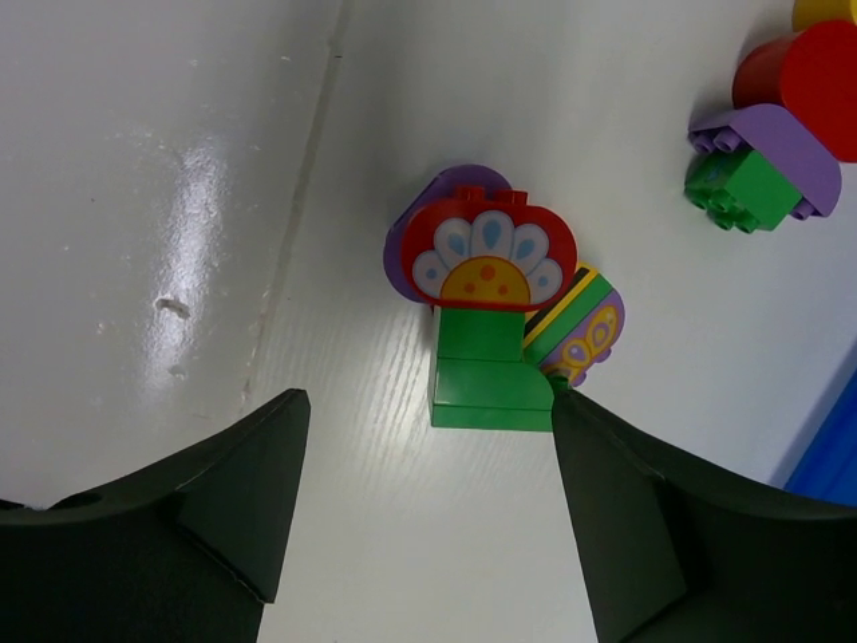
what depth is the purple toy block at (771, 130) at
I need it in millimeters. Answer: 212 mm from the camera.
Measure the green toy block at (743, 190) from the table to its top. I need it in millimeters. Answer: It's 30 mm tall.
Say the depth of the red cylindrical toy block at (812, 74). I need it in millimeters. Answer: Approximately 207 mm.
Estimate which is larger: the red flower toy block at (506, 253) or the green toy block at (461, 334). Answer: The red flower toy block, by longest dimension.
